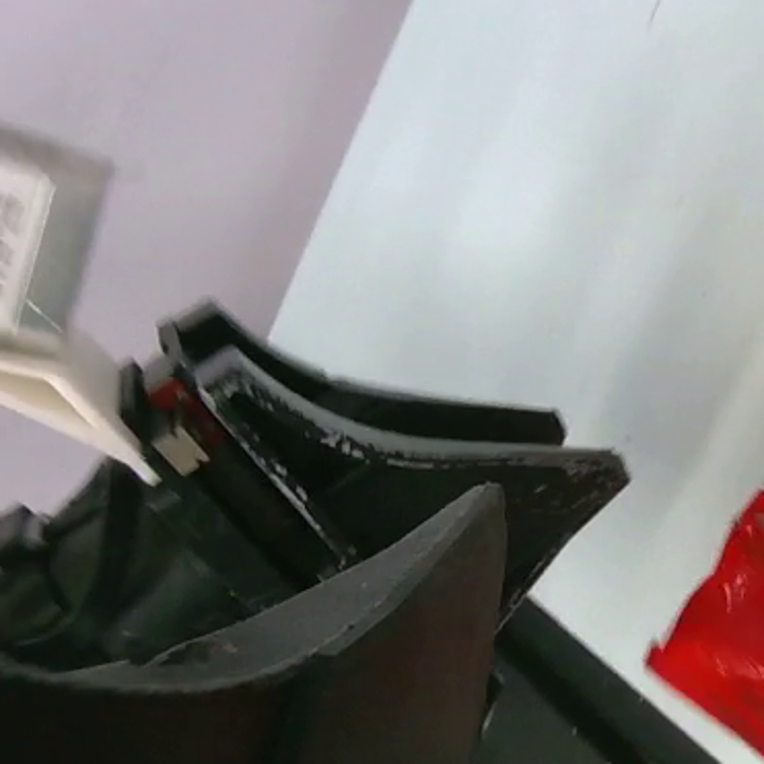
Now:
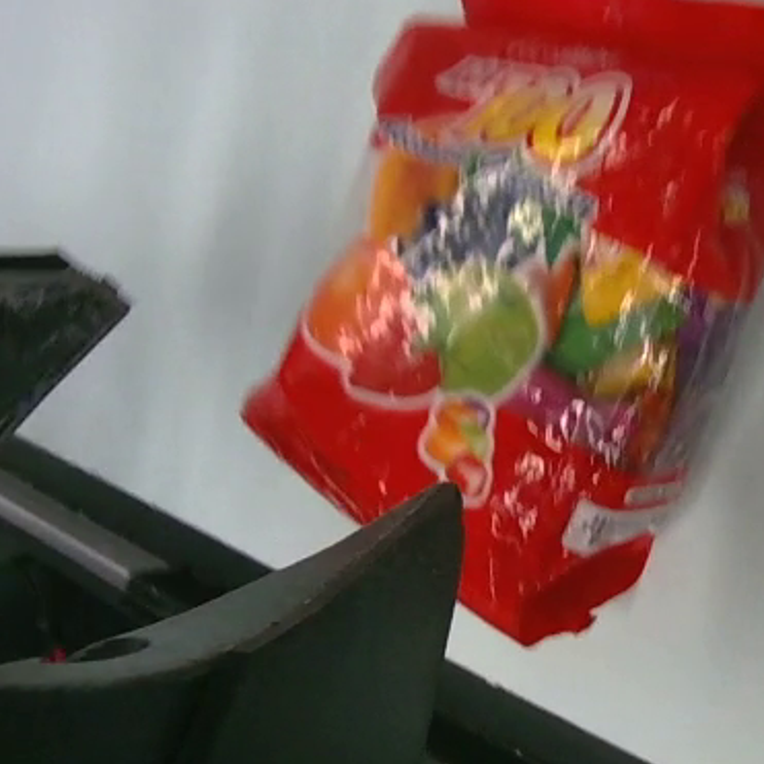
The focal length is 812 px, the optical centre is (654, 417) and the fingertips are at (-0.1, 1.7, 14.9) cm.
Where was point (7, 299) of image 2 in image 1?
[568, 467]
